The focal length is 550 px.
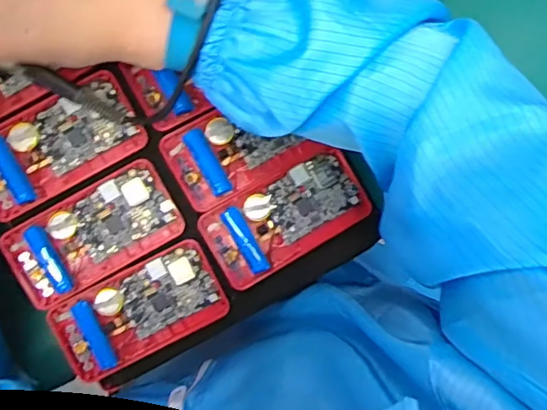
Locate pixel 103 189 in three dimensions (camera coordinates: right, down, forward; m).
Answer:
(-0.123, -0.011, 0.399)

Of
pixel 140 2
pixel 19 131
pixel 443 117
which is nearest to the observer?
pixel 443 117

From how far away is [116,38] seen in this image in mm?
316

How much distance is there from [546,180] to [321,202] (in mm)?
188

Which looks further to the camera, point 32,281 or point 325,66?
point 32,281

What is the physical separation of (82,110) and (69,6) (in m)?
0.11

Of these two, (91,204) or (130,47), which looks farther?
(91,204)

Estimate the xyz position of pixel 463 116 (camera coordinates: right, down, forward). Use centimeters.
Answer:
(9.6, -4.5, 27.8)

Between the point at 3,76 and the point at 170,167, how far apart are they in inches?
5.33

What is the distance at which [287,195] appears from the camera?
0.41m

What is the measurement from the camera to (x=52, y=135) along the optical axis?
398 mm

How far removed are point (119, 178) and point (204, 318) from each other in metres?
0.12

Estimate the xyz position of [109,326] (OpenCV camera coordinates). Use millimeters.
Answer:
(-119, 89, 400)

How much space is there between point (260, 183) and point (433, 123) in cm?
16.1

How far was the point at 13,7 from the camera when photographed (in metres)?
0.30

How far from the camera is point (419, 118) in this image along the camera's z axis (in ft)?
0.94

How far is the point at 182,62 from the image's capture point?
31.7cm

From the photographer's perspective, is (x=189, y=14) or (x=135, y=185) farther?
(x=135, y=185)

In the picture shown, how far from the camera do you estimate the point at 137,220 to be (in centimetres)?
40.1

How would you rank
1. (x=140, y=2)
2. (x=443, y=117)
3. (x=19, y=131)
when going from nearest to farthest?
(x=443, y=117)
(x=140, y=2)
(x=19, y=131)

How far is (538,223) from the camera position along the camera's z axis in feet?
0.79

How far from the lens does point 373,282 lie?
528 mm

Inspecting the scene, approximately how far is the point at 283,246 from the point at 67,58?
0.19m
